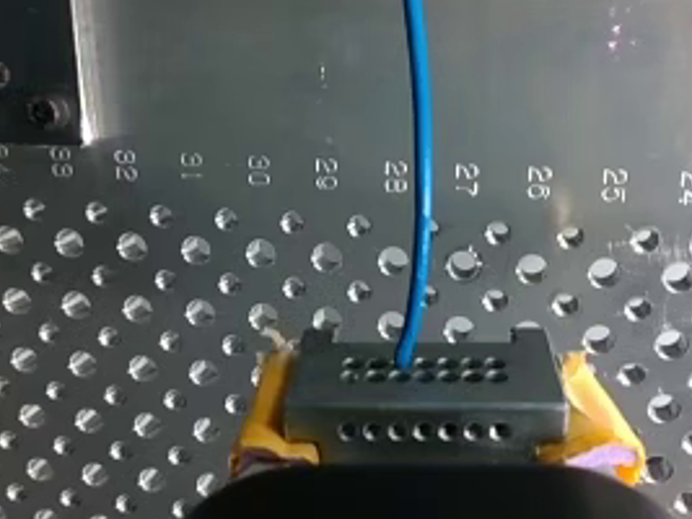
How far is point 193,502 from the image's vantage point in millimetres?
264

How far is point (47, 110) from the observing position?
228 millimetres

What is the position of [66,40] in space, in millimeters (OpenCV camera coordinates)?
(-77, -60, 224)

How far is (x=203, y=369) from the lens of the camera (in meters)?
0.251

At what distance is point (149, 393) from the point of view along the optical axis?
0.256 m

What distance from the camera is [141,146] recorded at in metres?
0.233

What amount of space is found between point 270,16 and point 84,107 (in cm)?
5.9

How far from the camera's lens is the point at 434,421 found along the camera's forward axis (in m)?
0.111

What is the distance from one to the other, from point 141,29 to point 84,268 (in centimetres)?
7.5

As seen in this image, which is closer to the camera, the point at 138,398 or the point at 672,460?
the point at 672,460

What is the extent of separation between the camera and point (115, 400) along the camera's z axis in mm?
261

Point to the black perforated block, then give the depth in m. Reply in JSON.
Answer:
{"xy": [428, 419], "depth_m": 0.111}

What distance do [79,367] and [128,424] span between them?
24 millimetres

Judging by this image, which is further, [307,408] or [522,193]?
[522,193]

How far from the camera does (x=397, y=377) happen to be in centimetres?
11.8

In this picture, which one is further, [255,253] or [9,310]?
[9,310]

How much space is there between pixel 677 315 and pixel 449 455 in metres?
0.127

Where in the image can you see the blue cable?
(421,133)

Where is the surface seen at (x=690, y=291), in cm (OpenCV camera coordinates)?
(9.6, 0.9, 21.0)
